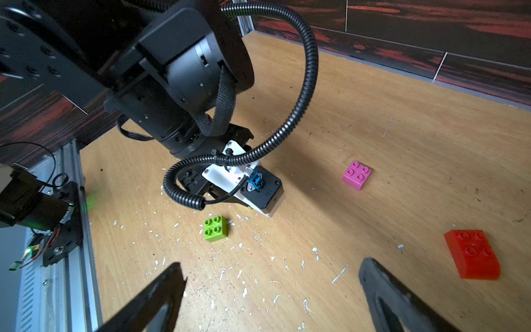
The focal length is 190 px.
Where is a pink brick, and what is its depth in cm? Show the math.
Location: (356, 174)
Endpoints: (350, 185), (362, 164)
Apparent size = sqrt((362 - 350)^2 + (185 - 164)^2) = 24 px
True size ≈ 3.7 cm
Distance from the camera = focal length * true size / apparent size = 190 * 3.7 / 24 = 29.3 cm
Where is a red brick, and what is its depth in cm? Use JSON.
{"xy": [471, 254], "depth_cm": 20.8}
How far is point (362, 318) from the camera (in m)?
0.218
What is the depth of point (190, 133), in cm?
19.0
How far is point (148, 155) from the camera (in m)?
0.479
